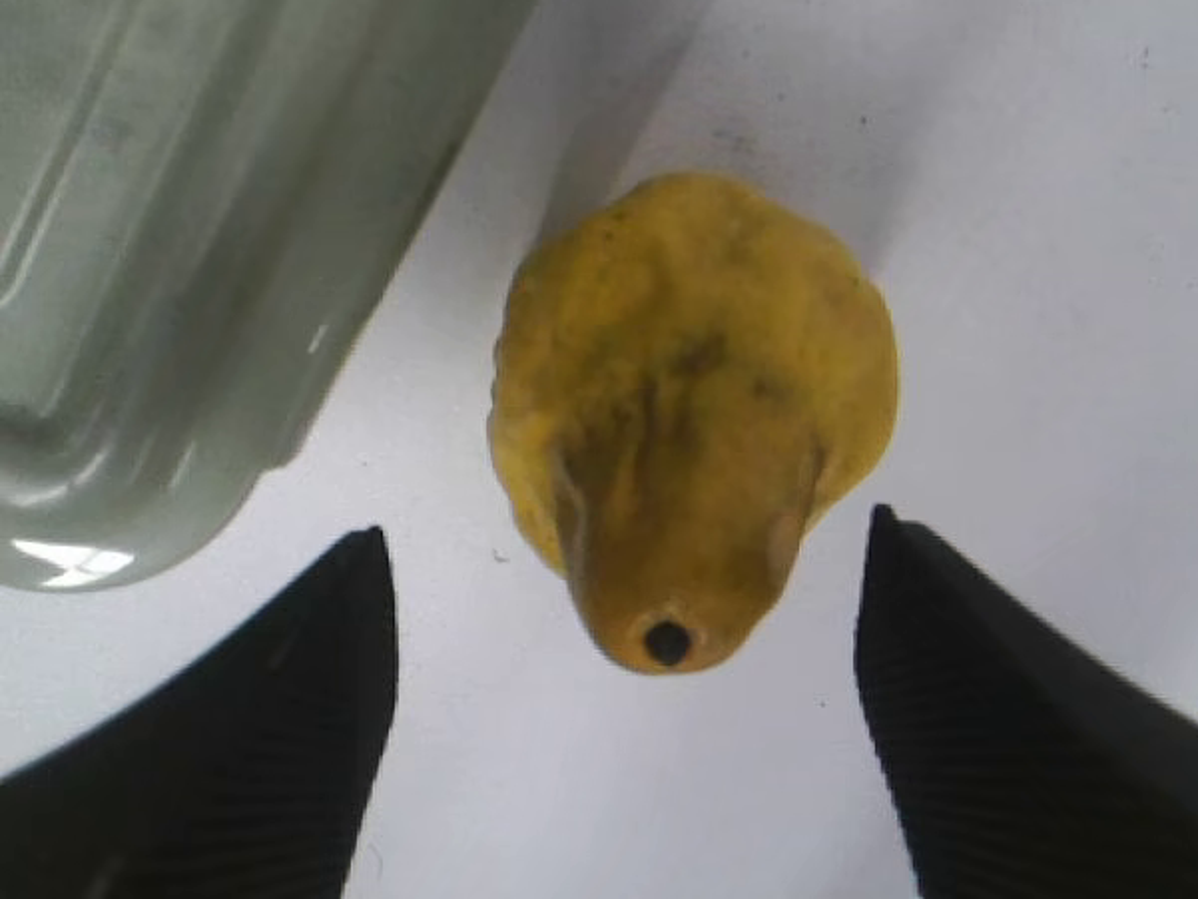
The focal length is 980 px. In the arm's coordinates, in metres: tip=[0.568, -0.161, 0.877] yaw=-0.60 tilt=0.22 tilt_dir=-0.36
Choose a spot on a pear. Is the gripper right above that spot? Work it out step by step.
Pear: pixel (688, 399)
Where the gripper would land: (633, 589)
Gap right in the image ≈ 0.013 m
Gap up in the image ≈ 0.017 m
Image right, in the arm's axes = (cos(yaw), sin(yaw)) = (cos(-0.60), sin(-0.60)) = (0.825, -0.565)
Image up, in the arm's axes = (-sin(yaw), cos(yaw)) = (0.565, 0.825)
Move = gap right × image right + gap up × image up = 0.013 × (0.825, -0.565) + 0.017 × (0.565, 0.825) = (0.020, 0.007) m
Target = tip + move = (0.568, -0.161) + (0.020, 0.007) = (0.588, -0.154) m
Length of the move = √(0.020² + 0.007²) = 0.021 m
Lined up (within 0.02 m)? 0.021 ≥ 0.02, so no
